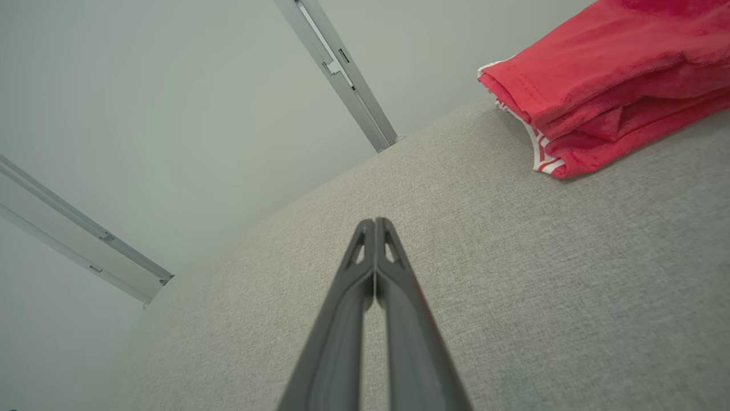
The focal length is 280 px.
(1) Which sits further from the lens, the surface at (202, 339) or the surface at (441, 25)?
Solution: The surface at (441, 25) is deeper.
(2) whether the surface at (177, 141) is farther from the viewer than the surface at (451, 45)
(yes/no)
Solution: Yes
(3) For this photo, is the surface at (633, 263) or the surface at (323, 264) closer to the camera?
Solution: The surface at (633, 263) is nearer.
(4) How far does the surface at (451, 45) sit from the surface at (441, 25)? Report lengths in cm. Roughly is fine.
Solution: My estimate is 5 cm.
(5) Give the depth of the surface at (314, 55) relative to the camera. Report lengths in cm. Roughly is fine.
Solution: It's roughly 63 cm from the lens.
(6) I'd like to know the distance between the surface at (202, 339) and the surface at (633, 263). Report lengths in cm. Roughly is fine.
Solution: Around 41 cm.
